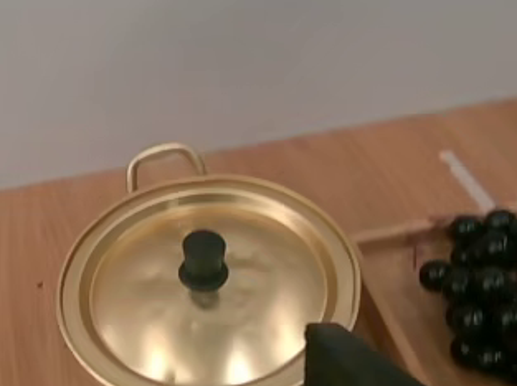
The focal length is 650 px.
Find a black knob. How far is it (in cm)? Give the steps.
Pixel: (203, 261)
Edge pixels: (203, 230), (203, 292)
Size in pixels = 292 − 230 = 62 px
True size ≈ 3.4 cm
Distance from the camera = focal length × true size / size in pixels = 650 × 3.4 / 62 = 35.6 cm
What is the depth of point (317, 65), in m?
0.52
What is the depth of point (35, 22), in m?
0.45
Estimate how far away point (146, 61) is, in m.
0.49
